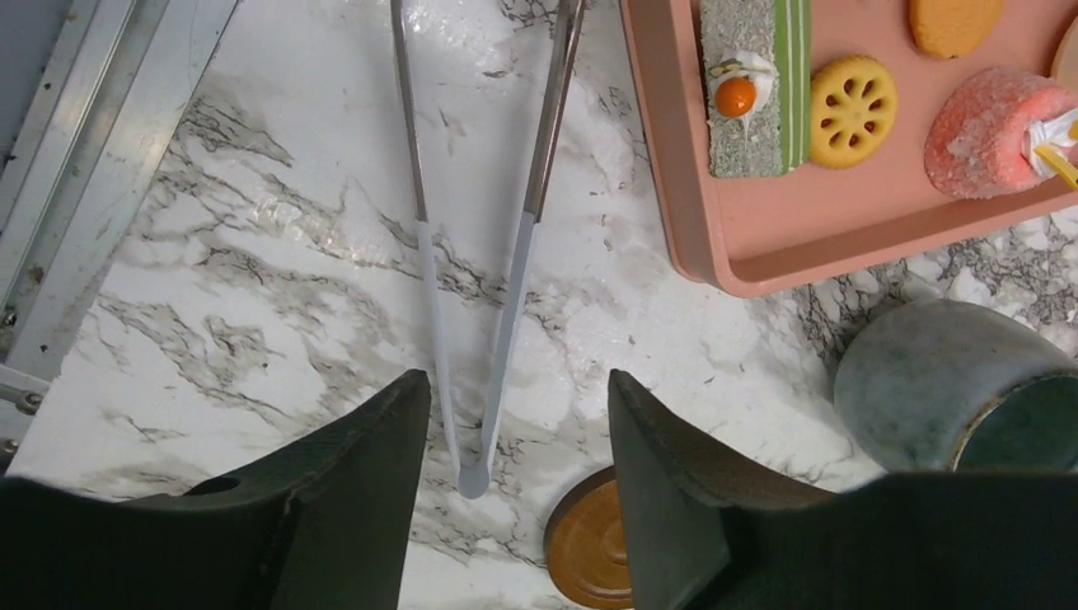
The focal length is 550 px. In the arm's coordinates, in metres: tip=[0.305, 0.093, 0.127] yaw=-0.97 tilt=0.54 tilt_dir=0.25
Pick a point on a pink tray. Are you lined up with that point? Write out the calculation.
Pink tray: at (765, 234)
Spot straight below the gripper: (475, 264)
Offset right in the image ≈ 0.133 m
Offset up in the image ≈ 0.013 m
Image right, in the arm's axes = (cos(yaw), sin(yaw)) = (cos(-0.97), sin(-0.97)) = (0.565, -0.825)
Image up, in the arm's axes = (-sin(yaw), cos(yaw)) = (0.825, 0.565)
Move = offset right × image right + offset up × image up = 0.133 × (0.565, -0.825) + 0.013 × (0.825, 0.565) = (0.086, -0.102) m
Goal = tip + move = (0.305, 0.093) + (0.086, -0.102) = (0.391, -0.009) m
Length of the move = √(0.086² + (-0.102)²) = 0.133 m
Lined up (within 0.02 m)? 0.133 ≥ 0.02, so no
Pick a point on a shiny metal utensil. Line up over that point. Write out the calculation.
Shiny metal utensil: at (473, 473)
Spot straight below the gripper: (475, 264)
Offset right in the image ≈ -0.007 m
Offset up in the image ≈ -0.118 m
Image right, in the arm's axes = (cos(yaw), sin(yaw)) = (cos(-0.97), sin(-0.97)) = (0.565, -0.825)
Image up, in the arm's axes = (-sin(yaw), cos(yaw)) = (0.825, 0.565)
Move = offset right × image right + offset up × image up = -0.007 × (0.565, -0.825) + (-0.118) × (0.825, 0.565) = (-0.101, -0.061) m
Goal = tip + move = (0.305, 0.093) + (-0.101, -0.061) = (0.204, 0.032) m
Length of the move = √((-0.101)² + (-0.061)²) = 0.118 m
Already lined up (within 0.02 m)? 0.118 ≥ 0.02, so no
